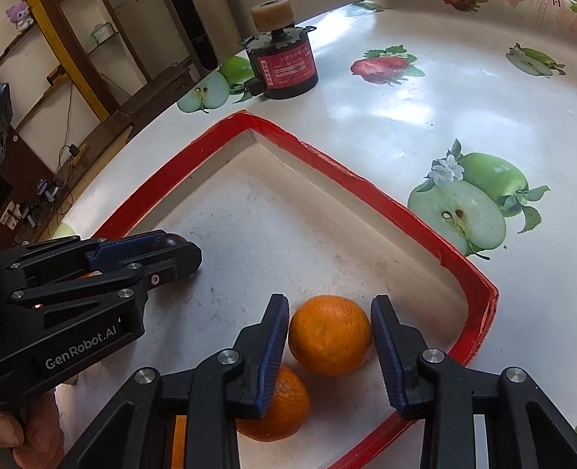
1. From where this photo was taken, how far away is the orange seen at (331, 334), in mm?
101
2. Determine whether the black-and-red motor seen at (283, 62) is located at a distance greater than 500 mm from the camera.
no
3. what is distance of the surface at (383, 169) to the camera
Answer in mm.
171
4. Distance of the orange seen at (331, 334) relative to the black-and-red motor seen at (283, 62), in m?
0.217
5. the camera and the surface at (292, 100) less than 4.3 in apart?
no
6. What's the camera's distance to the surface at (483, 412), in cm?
5.7
